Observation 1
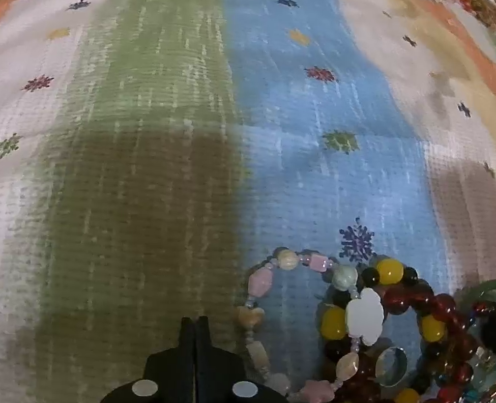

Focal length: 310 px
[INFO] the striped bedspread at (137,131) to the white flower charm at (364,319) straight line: 0.138 meters
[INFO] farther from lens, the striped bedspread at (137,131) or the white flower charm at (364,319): the striped bedspread
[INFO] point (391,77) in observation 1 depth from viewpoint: 0.220 meters
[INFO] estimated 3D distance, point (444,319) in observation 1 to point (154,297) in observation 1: 0.136 meters
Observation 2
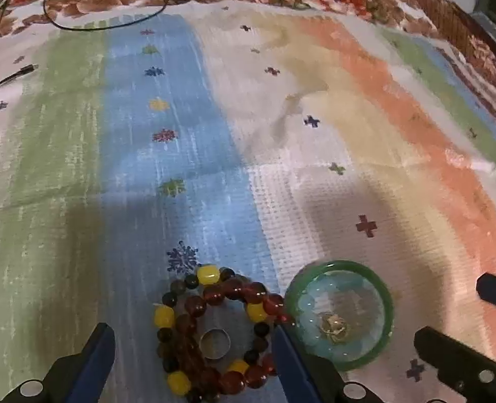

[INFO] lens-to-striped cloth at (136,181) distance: 0.231 meters
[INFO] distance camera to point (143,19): 0.426 meters
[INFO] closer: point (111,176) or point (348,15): point (111,176)
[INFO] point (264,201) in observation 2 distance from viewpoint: 0.236 meters
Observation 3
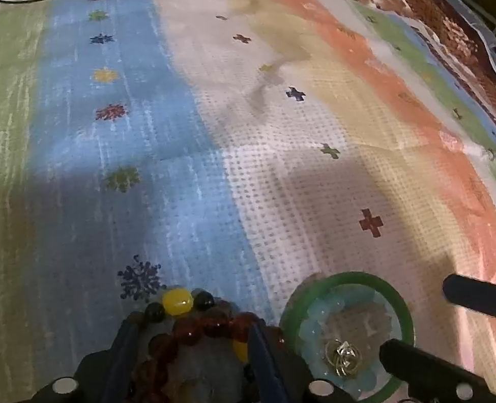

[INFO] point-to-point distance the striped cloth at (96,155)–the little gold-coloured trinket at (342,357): 0.177 meters
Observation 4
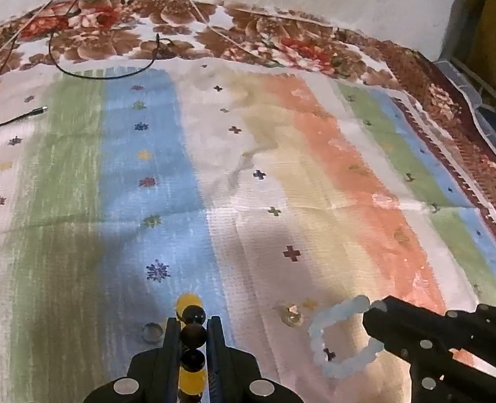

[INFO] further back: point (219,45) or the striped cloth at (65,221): point (219,45)
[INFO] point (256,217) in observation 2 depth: 0.226 meters
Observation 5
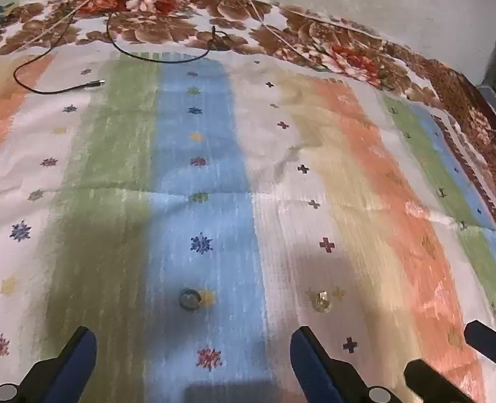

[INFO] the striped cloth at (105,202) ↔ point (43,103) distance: 0.244 meters
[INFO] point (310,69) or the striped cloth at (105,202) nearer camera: the striped cloth at (105,202)
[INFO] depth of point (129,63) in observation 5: 0.520 meters
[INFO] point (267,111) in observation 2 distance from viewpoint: 0.307 meters
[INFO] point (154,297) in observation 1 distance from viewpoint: 0.114 meters
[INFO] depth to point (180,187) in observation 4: 0.361 meters
